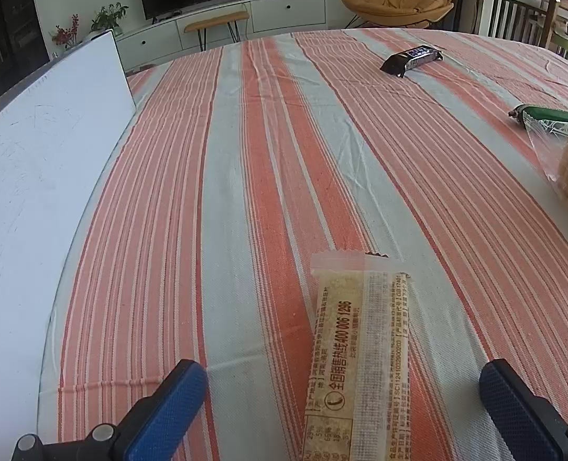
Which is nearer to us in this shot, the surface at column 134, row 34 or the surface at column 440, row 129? the surface at column 440, row 129
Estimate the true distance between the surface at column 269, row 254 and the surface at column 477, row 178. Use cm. approximately 13.1 centimetres
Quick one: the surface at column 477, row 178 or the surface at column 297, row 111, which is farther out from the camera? the surface at column 297, row 111
